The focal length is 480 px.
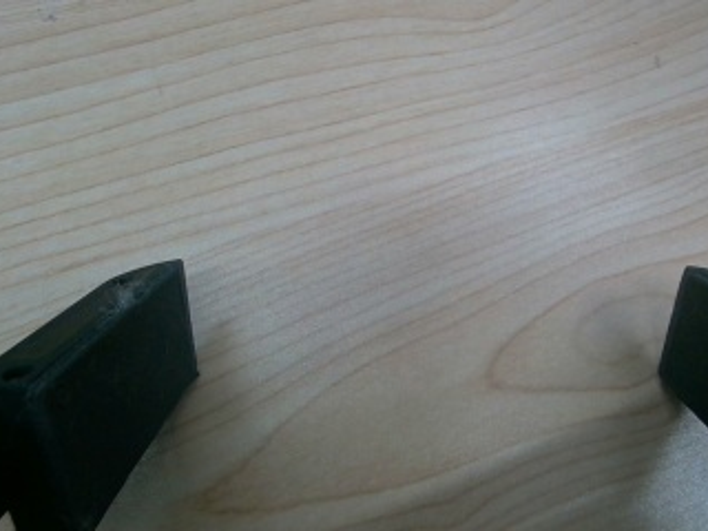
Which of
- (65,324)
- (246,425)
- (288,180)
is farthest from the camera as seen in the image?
(288,180)

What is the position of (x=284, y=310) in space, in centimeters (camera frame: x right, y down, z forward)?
(-1.4, 0.9, 10.0)

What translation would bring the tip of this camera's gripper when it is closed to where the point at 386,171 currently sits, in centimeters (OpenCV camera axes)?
(-0.9, -2.9, 0.2)

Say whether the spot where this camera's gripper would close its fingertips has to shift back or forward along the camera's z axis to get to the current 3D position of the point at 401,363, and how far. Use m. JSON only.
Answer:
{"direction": "back", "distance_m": 0.017}

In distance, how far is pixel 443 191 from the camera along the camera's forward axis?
111mm

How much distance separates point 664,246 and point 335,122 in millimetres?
82

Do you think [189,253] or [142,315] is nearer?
[142,315]

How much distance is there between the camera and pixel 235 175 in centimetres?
11.5

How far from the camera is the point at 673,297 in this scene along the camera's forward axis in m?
0.10

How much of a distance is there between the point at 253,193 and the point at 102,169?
0.04 metres

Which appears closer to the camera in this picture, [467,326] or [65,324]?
[65,324]

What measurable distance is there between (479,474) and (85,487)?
0.06 metres

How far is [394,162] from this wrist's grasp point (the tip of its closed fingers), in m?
0.03

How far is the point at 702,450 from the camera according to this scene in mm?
85

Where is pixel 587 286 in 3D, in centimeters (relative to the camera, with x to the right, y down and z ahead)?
(5.0, 0.4, 10.0)

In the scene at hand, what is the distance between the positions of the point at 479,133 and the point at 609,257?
0.04 meters

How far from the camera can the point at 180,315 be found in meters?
0.08

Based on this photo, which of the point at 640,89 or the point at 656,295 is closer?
the point at 656,295

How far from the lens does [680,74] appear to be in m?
0.12

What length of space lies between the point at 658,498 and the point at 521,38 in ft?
0.38

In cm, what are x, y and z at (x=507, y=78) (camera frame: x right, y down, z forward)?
(4.1, -5.0, 12.5)

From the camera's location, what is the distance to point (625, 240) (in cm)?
10.4

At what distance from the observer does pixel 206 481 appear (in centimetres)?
8.7

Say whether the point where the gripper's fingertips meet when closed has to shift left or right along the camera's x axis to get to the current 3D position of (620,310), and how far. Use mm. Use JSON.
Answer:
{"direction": "right", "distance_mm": 39}

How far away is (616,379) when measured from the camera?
0.09 m

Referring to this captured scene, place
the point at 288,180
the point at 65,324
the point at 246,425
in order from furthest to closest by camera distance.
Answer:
the point at 288,180 → the point at 246,425 → the point at 65,324

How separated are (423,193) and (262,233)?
0.04m
